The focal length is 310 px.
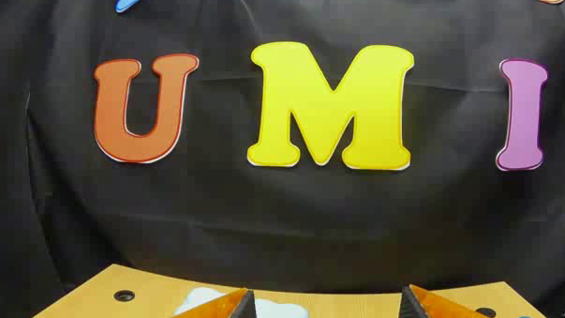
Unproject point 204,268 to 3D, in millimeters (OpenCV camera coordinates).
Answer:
(-196, 294, 664)

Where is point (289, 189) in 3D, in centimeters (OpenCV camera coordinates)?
(1.4, 6.9, 60.3)

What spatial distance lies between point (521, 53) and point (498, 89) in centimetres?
14.1

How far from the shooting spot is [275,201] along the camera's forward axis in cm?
61.1

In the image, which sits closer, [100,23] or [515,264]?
[515,264]

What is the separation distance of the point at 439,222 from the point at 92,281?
854mm

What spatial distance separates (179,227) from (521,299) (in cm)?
83.6

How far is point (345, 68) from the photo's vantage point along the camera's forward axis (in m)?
0.57

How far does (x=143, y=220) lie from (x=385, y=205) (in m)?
0.56

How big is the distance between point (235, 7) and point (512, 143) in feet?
2.36

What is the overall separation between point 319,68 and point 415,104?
8.35 inches

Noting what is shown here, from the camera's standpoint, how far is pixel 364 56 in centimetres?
56.2

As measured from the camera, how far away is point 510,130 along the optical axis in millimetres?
517

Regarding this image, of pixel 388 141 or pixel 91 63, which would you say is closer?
pixel 388 141

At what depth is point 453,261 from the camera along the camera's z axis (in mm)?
572

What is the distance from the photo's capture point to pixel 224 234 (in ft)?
2.10

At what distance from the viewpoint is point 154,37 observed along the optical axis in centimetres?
65.1

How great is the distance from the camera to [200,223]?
647 millimetres

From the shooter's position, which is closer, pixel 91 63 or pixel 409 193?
pixel 409 193

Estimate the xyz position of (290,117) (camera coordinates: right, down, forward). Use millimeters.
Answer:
(15, -94, 596)

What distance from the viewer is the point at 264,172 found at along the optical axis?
2.003 feet
